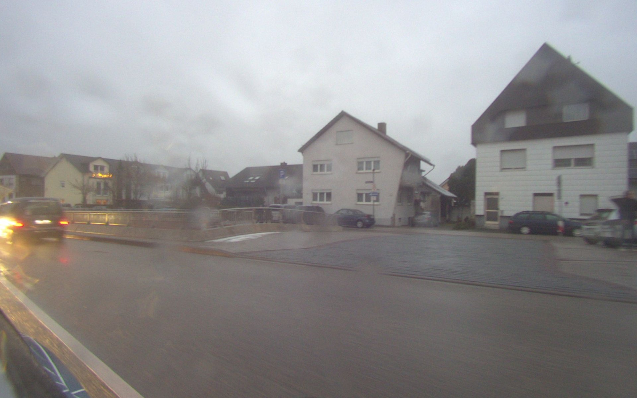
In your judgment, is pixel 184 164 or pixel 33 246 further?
pixel 184 164

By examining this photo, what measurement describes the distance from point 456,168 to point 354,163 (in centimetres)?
3112

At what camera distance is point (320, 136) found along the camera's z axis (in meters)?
31.9

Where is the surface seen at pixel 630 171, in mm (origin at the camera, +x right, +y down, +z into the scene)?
(19354, -1538, 20184)

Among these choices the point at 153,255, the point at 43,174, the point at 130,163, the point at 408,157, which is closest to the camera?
the point at 153,255

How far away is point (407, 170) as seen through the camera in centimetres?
3231

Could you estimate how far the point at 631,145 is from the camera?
66.3 feet

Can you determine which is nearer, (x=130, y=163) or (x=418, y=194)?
(x=418, y=194)

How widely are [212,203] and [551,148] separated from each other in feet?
117

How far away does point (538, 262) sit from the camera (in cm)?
722

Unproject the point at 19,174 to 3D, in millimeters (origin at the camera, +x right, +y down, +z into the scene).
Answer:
(-52502, -3949, 59043)

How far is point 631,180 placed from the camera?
66.2 ft

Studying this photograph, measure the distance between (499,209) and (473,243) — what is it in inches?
652

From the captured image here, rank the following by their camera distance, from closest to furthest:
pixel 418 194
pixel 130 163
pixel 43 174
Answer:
1. pixel 418 194
2. pixel 130 163
3. pixel 43 174

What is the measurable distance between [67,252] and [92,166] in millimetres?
51603

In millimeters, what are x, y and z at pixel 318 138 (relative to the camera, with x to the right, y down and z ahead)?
(504, -5559, 31943)

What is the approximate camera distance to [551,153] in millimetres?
22535

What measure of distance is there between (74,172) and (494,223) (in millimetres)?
59297

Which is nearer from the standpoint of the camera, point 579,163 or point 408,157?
point 579,163

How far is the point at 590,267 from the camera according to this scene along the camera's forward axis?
6620mm

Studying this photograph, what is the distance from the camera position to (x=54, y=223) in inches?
487

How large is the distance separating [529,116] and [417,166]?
42.8ft

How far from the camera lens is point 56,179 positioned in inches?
2165
